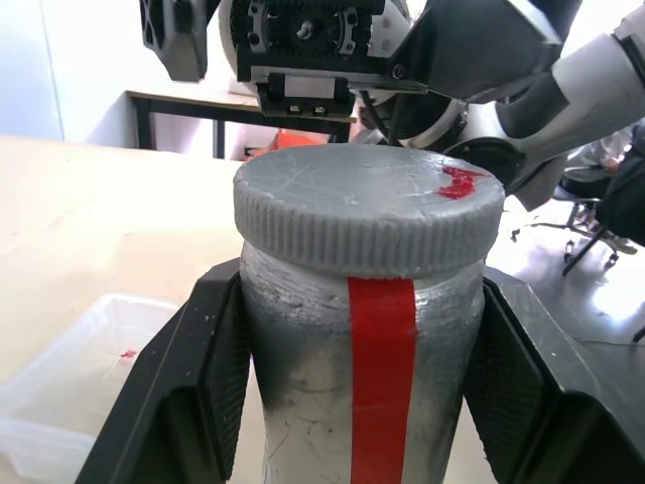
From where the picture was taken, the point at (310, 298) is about 6 centimetres away.
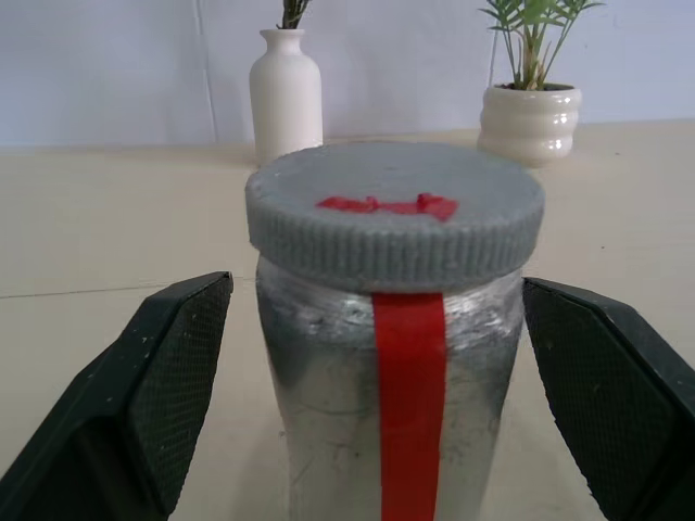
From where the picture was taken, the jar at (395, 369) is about 6 centimetres away.
